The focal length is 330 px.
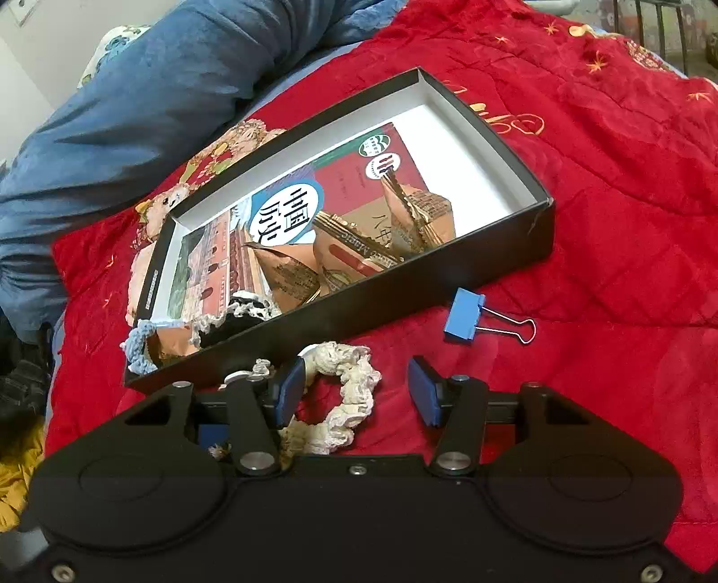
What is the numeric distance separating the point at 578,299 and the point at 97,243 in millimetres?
691

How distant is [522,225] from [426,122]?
17.1cm

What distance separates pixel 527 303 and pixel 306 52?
0.71 m

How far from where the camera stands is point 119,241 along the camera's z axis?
486 millimetres

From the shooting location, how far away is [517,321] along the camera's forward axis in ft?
0.50

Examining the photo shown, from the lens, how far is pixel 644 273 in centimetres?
12.6

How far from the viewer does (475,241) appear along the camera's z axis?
14.6cm

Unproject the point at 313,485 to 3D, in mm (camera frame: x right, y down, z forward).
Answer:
(-7, 35, 49)

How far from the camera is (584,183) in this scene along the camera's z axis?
17.1cm

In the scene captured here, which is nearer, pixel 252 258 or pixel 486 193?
pixel 486 193

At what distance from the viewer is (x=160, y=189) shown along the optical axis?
51.1cm

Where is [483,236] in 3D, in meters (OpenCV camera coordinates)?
(0.057, -0.021, 0.144)

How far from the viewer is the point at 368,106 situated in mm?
289

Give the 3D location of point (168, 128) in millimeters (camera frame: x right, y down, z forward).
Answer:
(-345, -282, 497)

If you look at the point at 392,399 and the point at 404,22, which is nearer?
the point at 392,399

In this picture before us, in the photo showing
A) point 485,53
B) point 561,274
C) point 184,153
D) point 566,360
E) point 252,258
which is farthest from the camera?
point 184,153

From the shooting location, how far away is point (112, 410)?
0.25m

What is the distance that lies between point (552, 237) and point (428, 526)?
0.507 feet

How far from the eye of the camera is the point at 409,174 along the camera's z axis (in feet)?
0.78

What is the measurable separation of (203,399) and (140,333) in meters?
0.20

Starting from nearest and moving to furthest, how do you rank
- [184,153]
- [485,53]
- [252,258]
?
[252,258] → [485,53] → [184,153]

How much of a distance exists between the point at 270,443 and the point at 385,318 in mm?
123
